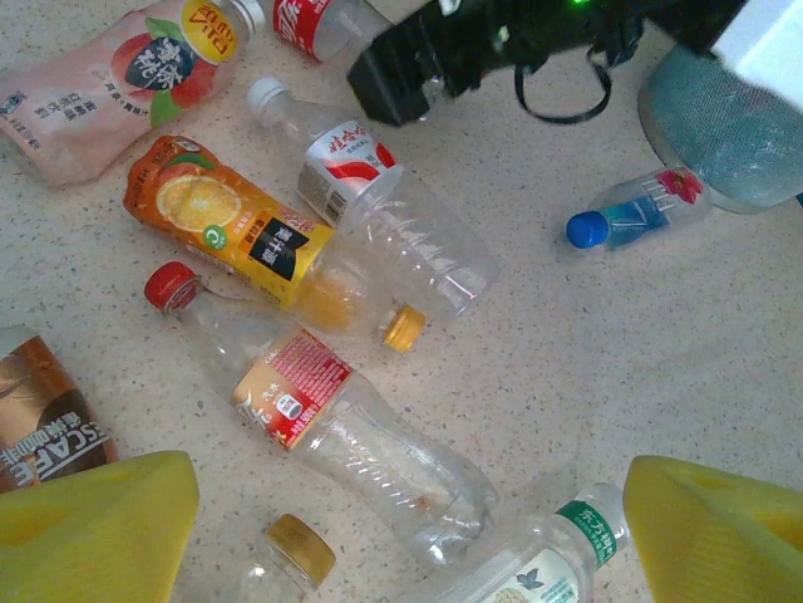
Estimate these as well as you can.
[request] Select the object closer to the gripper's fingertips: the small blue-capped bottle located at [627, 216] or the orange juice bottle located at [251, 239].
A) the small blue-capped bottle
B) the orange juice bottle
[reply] B
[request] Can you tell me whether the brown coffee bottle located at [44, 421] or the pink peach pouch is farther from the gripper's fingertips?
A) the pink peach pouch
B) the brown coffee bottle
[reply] A
